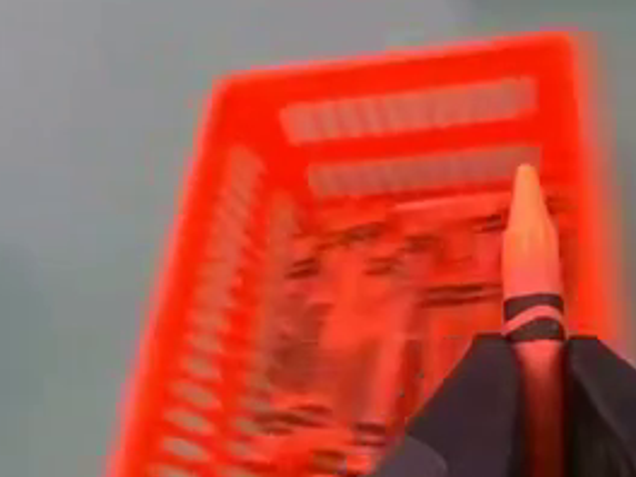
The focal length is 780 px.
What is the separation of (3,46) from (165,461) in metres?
0.280

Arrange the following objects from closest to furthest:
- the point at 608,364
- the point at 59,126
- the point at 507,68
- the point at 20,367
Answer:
the point at 608,364 → the point at 507,68 → the point at 20,367 → the point at 59,126

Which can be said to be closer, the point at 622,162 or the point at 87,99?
the point at 622,162

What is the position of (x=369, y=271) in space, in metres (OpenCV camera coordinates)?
(0.018, 0.011, 0.256)

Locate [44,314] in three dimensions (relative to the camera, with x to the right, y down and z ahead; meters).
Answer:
(-0.096, 0.027, 0.305)

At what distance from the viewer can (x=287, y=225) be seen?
270 mm

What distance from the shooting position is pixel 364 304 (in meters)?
0.248

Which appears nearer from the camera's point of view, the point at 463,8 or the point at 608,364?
the point at 608,364

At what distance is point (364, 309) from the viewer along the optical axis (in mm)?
247

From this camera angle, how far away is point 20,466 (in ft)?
0.894

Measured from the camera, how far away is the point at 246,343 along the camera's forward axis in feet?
0.795

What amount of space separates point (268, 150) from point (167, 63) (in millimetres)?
129

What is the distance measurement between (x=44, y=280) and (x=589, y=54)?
22.5 cm

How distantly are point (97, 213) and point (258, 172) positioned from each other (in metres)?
0.095

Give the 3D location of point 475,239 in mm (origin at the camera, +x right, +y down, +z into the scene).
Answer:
(52, 0, 250)

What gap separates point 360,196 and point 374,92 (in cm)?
4.1

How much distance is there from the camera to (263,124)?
254mm

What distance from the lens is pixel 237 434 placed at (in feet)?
0.747

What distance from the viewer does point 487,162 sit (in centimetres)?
25.2

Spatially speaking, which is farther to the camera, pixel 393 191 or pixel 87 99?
pixel 87 99

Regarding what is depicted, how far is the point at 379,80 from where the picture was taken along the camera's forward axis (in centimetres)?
24.1

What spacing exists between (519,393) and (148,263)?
23.5cm

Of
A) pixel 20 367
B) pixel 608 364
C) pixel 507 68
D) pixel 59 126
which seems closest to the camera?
pixel 608 364
